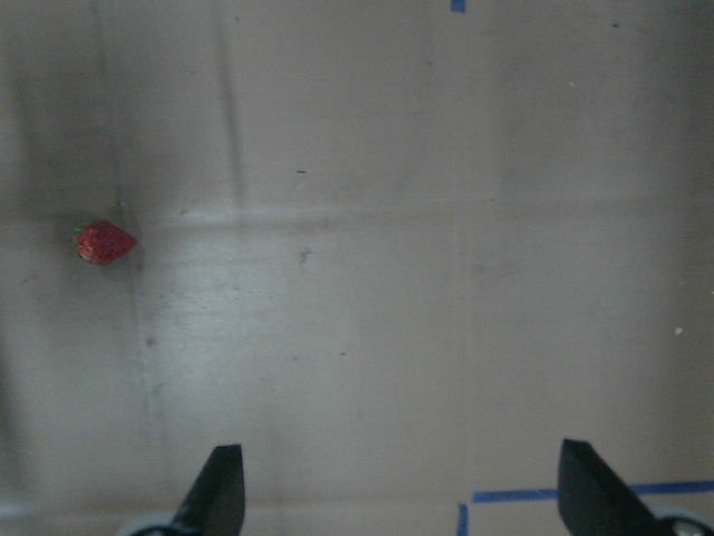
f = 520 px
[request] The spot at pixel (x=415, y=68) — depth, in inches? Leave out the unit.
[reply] 14.2
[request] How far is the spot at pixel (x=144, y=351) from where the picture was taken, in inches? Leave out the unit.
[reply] 15.8
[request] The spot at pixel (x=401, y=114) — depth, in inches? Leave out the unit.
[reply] 14.5
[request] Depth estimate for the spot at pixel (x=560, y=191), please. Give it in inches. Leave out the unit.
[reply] 14.8
